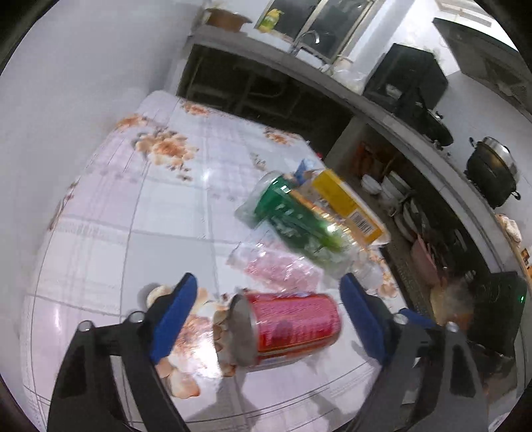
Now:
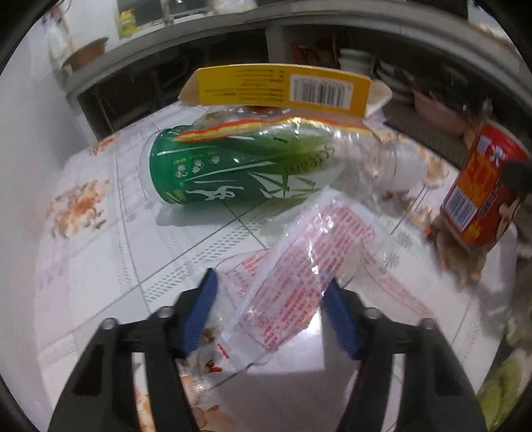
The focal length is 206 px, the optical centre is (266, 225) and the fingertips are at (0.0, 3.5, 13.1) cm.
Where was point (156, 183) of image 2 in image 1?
[261, 201]
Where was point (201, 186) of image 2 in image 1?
[281, 221]
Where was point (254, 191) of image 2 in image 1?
[301, 241]
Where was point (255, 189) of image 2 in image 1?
[303, 241]
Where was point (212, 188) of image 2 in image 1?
[284, 225]
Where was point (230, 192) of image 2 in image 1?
[290, 234]
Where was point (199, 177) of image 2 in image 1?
[285, 217]
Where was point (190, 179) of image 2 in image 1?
[280, 214]
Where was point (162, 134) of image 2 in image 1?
[282, 180]
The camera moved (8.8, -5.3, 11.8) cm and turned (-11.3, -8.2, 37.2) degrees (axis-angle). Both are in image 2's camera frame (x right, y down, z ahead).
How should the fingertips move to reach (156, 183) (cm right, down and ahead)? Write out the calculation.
In image 1: (261, 201)
Lens distortion: too large to triangulate
Depth: about 14.1 cm
Right of the camera: about -8.6 cm
Down from the camera: about -3.2 cm
Offset = (right, down, depth) - fingertips = (-8.6, -3.2, 14.1) - (0.0, 3.5, 13.1) = (-8.6, -6.7, 1.0) cm
Would closing now pinch that exact spot? no
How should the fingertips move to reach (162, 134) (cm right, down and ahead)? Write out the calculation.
In image 1: (282, 180)
Lens distortion: too large to triangulate
Depth: about 13.6 cm
Right of the camera: about -8.2 cm
Down from the camera: about -7.1 cm
Offset = (right, down, depth) - fingertips = (-8.2, -7.1, 13.6) - (0.0, 3.5, 13.1) = (-8.2, -10.6, 0.5) cm
Would closing now pinch that exact spot? no
